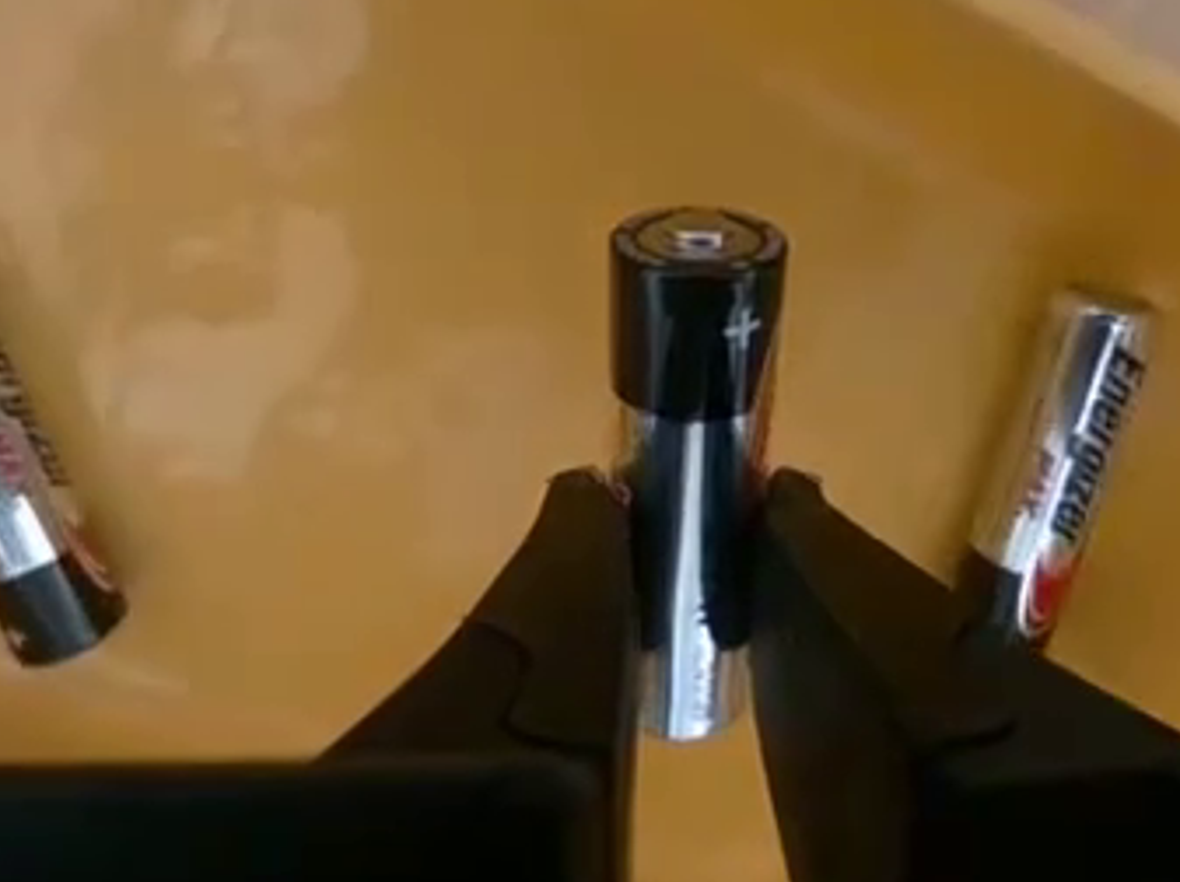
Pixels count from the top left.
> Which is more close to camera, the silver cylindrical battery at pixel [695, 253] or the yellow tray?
The silver cylindrical battery.
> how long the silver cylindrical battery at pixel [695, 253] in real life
Roughly 4.9 cm.
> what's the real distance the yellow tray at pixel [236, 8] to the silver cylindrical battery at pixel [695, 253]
Roughly 6.7 cm.
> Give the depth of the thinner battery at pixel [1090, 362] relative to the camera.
Roughly 14.2 cm.
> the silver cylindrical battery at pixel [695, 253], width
Roughly 1.2 cm.
